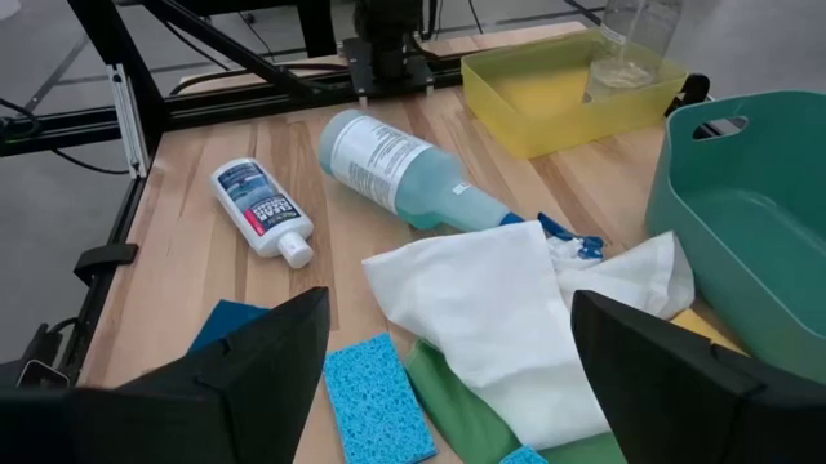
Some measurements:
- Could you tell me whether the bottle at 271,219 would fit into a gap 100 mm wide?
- yes
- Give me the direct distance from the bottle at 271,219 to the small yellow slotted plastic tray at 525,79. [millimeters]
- About 468 mm apart.
